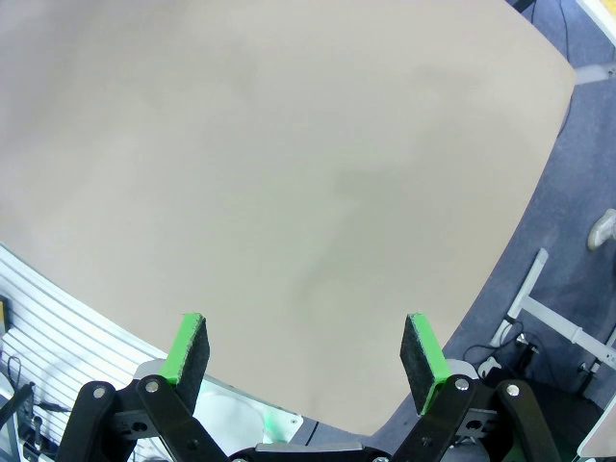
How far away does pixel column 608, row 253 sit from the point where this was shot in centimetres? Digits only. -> 126
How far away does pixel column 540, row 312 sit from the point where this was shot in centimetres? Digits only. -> 111
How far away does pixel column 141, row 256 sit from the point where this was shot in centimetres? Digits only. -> 35
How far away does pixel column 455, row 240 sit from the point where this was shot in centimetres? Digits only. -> 37
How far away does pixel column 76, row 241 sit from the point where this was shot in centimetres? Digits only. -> 34
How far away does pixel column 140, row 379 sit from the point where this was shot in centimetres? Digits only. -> 9
